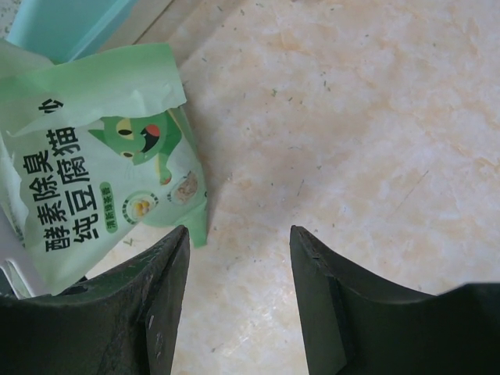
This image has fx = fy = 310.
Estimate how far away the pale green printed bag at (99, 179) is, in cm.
28.4
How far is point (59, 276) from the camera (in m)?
0.282
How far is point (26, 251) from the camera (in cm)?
26.7
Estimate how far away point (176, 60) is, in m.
0.454
